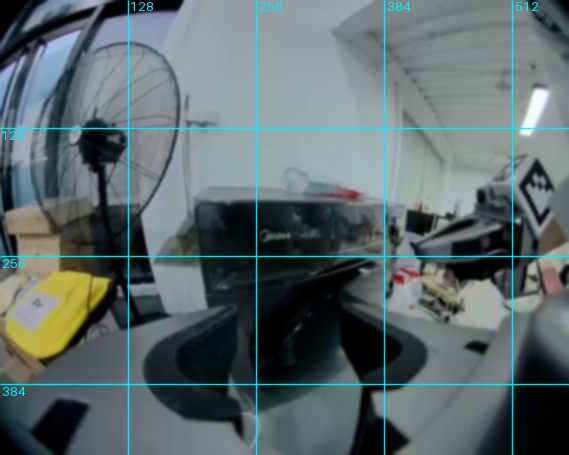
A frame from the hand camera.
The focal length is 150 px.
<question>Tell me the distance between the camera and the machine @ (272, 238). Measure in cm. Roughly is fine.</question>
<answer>22 cm</answer>
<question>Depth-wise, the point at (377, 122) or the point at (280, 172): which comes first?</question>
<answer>The point at (280, 172)</answer>
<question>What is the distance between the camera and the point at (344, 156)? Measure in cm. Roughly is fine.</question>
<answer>121 cm</answer>
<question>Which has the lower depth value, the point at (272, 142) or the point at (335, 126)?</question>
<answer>The point at (272, 142)</answer>
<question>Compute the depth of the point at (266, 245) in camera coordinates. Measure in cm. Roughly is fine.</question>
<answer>22 cm</answer>
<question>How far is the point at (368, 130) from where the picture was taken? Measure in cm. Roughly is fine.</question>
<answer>126 cm</answer>
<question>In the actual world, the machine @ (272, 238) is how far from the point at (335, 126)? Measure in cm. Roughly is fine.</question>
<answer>127 cm</answer>
